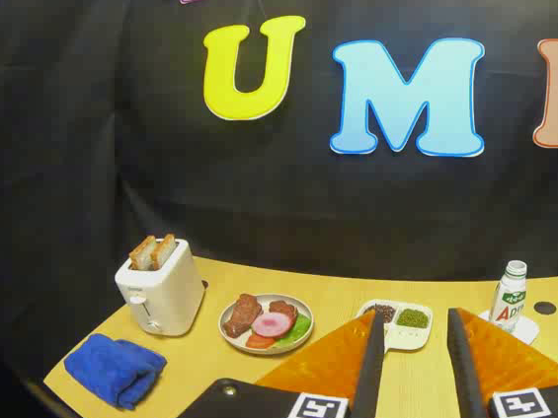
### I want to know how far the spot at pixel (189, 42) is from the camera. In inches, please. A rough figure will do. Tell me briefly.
The z-distance from the camera to the spot at pixel (189, 42) is 31 inches.

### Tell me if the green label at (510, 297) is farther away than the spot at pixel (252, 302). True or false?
False.

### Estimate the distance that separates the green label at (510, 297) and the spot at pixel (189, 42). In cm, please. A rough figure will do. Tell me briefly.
Going straight from the green label at (510, 297) to the spot at pixel (189, 42) covers 105 centimetres.

